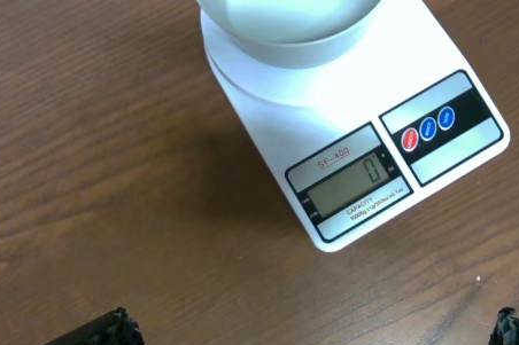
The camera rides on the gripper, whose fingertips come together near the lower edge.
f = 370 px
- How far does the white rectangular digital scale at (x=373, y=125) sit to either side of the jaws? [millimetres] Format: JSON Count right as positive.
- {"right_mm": 38}
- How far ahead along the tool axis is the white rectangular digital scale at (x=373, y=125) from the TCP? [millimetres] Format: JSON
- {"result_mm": 174}
